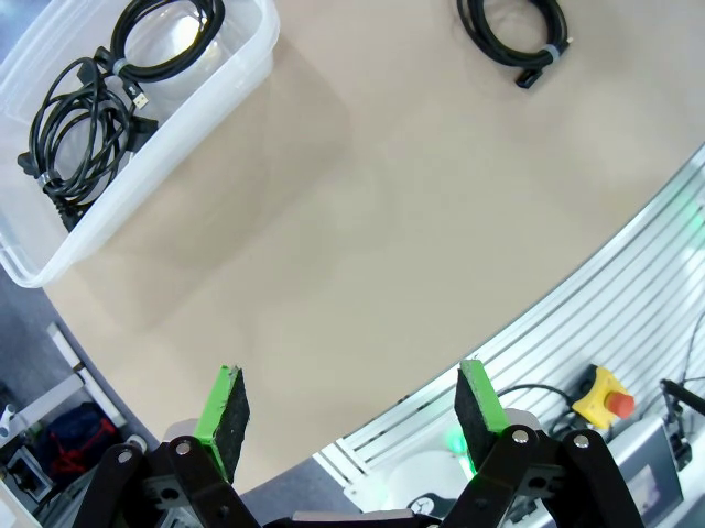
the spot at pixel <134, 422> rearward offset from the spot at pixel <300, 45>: 1013 mm
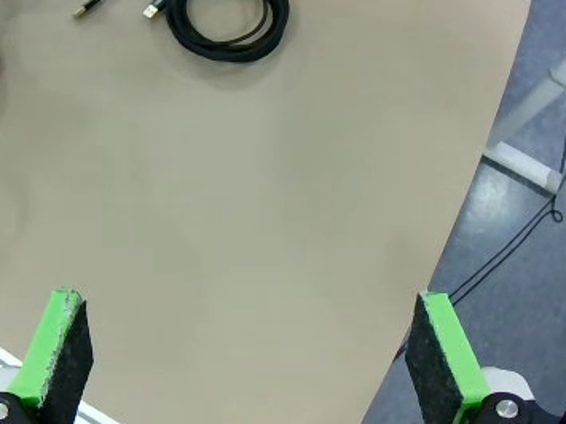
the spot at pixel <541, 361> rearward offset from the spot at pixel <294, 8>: 833 mm
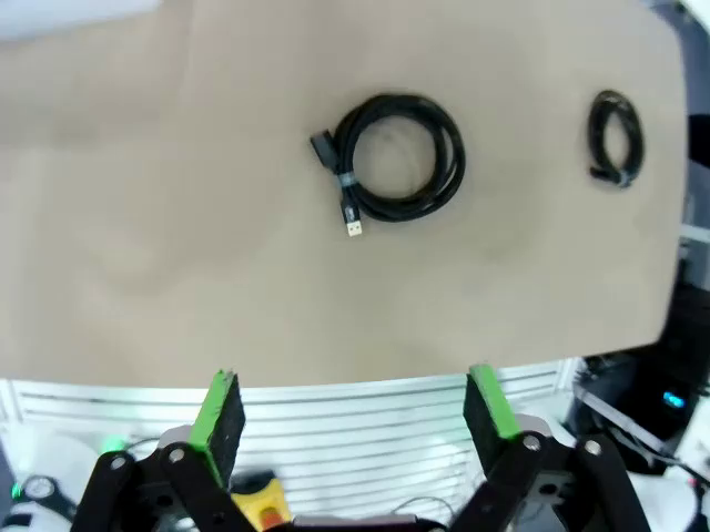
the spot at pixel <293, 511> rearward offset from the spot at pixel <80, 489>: 217 mm
